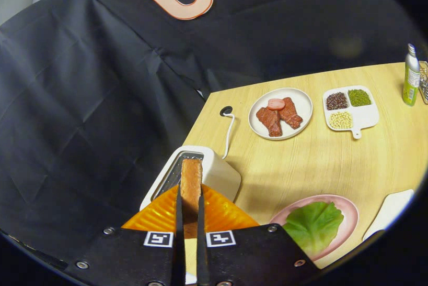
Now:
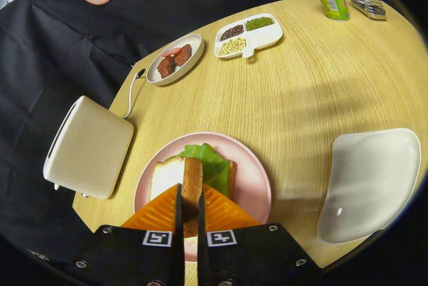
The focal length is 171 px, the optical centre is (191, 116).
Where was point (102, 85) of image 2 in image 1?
[166, 104]
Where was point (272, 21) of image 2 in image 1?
[370, 99]
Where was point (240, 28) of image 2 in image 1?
[343, 97]
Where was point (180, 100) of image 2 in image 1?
[293, 161]
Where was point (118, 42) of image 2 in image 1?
[189, 63]
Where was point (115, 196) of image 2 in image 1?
hidden
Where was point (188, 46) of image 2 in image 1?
[290, 101]
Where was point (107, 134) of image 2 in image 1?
[226, 188]
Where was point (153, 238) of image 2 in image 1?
on the gripper
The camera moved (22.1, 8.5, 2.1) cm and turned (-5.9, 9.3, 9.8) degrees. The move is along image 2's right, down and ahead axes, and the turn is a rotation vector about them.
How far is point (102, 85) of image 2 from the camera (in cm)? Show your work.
In image 1: (166, 104)
Lens distortion: too large to triangulate
Estimated depth ≈ 95.9 cm
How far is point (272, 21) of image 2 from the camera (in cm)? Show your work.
In image 1: (370, 99)
Lens distortion: too large to triangulate
Estimated depth ≈ 29.0 cm
